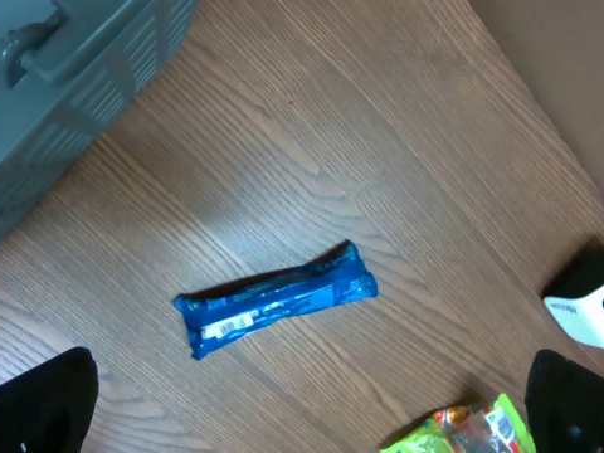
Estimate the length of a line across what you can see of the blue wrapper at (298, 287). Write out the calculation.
Physical size: about 18.2 cm
Opposite edges: (188, 328), (364, 264)
Size in the image = sqrt((364 - 188)^2 + (328 - 264)^2) = 187 px
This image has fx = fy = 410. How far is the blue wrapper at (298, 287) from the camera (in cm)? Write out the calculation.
Distance = focal length * physical size / size in the image = 410 * 18.2 / 187 = 39.9 cm
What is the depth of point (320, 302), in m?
0.40
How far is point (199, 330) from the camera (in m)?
0.37
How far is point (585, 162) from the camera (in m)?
0.51
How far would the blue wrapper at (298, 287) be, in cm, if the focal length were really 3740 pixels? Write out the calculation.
Distance = focal length * physical size / size in the image = 3740 * 18.2 / 187 = 364.0 cm
